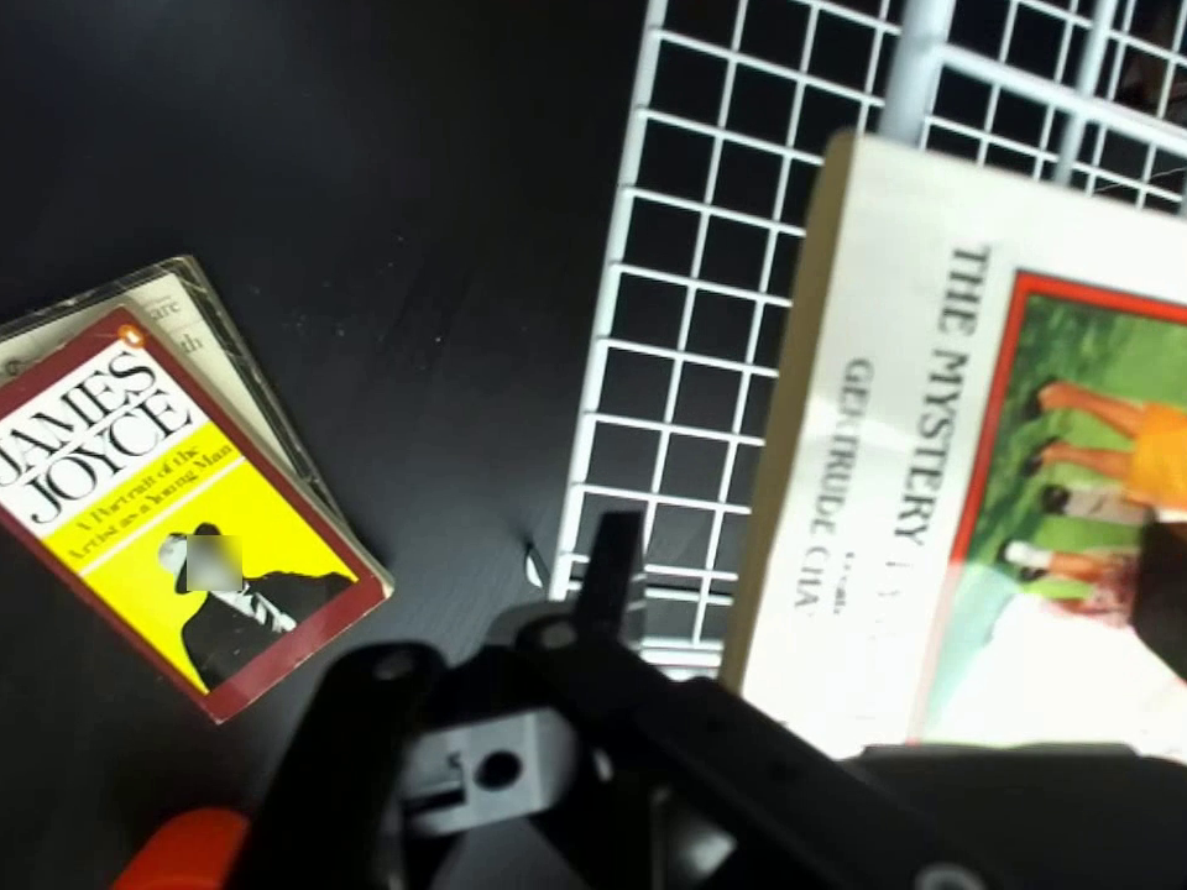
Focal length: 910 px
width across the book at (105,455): 107 millimeters
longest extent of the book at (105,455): 183 millimeters
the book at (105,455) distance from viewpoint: 419 millimeters
